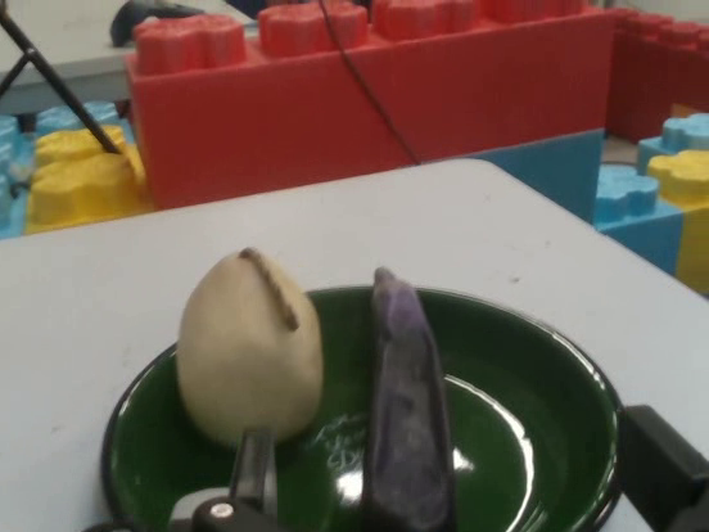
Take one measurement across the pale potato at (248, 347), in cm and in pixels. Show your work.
Real size ≈ 6.4 cm
Endpoints: (177, 347), (321, 347)
Apparent size = 321 - 177 = 144 px
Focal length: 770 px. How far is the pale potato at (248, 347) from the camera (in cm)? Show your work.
Depth = focal length × real size / apparent size = 770 × 6.4 / 144 = 34.2 cm
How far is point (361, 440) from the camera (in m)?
0.366
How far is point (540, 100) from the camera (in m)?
0.976
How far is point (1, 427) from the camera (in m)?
0.403
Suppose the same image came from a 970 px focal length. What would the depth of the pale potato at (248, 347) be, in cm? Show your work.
Depth = focal length × real size / apparent size = 970 × 6.4 / 144 = 43.1 cm
